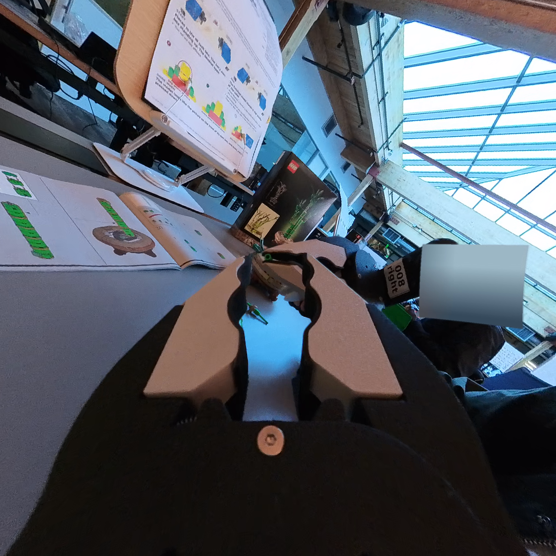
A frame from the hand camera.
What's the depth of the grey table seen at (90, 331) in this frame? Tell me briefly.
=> 183 millimeters from the camera.
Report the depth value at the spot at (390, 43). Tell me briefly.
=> It's 3756 millimeters away.
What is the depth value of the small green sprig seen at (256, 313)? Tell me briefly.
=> The small green sprig seen at (256, 313) sits about 370 millimeters away.
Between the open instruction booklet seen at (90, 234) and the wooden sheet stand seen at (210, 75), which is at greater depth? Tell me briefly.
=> It would be the wooden sheet stand.
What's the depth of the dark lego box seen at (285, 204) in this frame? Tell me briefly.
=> That's 642 millimeters.
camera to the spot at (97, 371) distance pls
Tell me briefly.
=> 164 millimeters from the camera.
